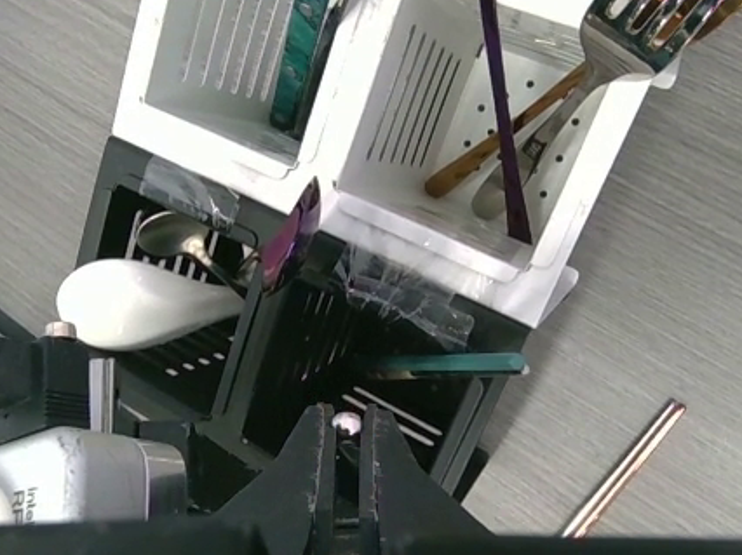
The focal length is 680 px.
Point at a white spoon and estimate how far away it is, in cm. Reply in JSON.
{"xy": [124, 305], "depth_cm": 28.3}
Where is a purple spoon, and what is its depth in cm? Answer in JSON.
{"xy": [283, 256], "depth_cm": 22.9}
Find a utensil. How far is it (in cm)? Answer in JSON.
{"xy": [615, 482], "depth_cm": 35.0}
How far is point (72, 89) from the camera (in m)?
0.44
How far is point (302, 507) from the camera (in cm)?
8.9
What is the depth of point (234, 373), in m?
0.26
